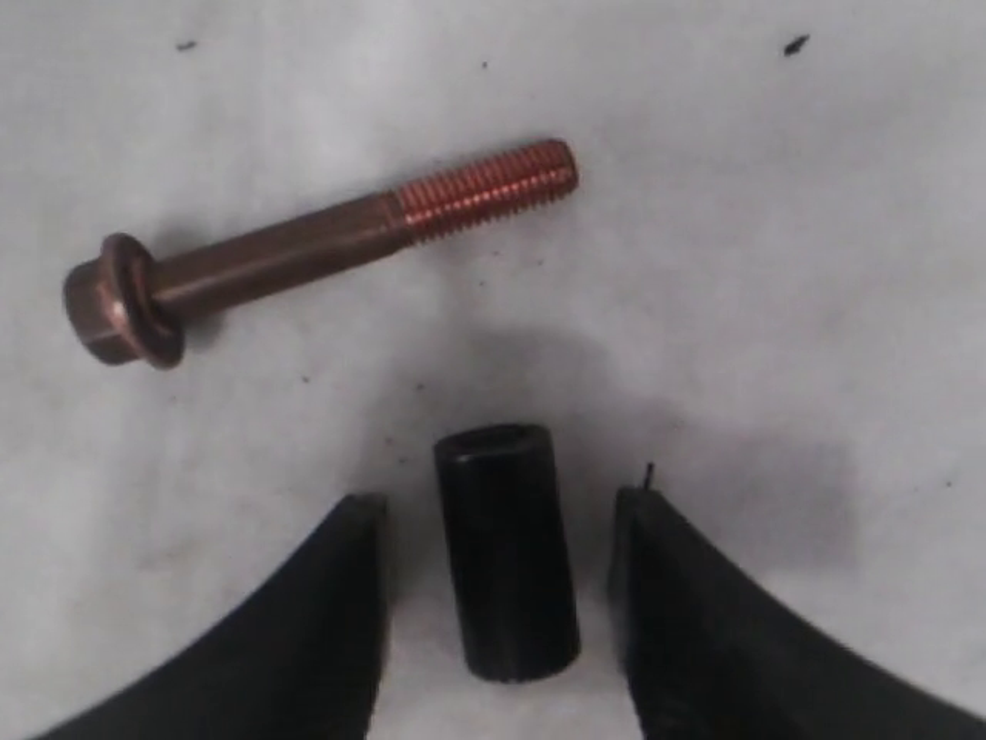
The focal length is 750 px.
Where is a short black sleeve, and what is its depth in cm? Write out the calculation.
Location: (509, 555)
Opposite edges: (489, 426), (527, 682)
Size in the image = √((527 − 489)² + (682 − 426)²) = 259 px
Actual size ≈ 3.8 cm
Distance from the camera = focal length × actual size / size in the image = 750 × 3.8 / 259 = 11.0 cm
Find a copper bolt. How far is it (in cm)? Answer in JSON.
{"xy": [308, 255], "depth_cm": 11.4}
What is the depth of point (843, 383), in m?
0.127
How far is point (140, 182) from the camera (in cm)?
12.4
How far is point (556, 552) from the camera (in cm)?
11.5
